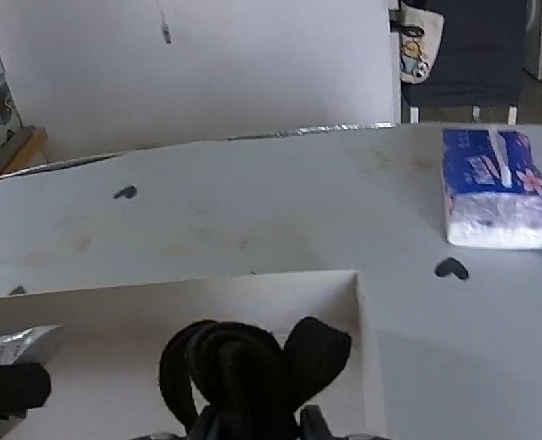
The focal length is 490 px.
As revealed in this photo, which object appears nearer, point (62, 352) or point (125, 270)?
point (62, 352)

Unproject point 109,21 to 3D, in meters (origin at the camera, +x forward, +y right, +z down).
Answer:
(1.264, -0.450, -0.581)

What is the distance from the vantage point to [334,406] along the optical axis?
286 millimetres

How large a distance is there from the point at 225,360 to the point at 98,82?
56.40 inches

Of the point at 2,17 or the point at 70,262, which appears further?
the point at 2,17

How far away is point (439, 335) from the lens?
0.319 meters

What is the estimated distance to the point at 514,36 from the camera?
125.4cm

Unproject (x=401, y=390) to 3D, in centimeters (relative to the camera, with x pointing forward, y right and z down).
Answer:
(28.9, 8.4, 10.6)

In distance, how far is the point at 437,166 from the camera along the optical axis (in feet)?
1.613

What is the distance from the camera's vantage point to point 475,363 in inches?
11.61

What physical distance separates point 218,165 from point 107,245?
0.159 meters

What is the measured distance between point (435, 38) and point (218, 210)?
3.524 ft

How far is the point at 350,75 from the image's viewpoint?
4.417ft

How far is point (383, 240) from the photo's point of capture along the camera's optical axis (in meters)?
0.409

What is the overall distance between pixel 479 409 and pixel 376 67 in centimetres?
120.7

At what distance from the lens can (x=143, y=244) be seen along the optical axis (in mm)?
456

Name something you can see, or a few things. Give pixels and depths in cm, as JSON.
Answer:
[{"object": "bundled black strap", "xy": [248, 385], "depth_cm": 12.3}, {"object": "tabletop", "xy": [254, 208], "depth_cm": 47.4}]

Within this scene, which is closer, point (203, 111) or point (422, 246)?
point (422, 246)
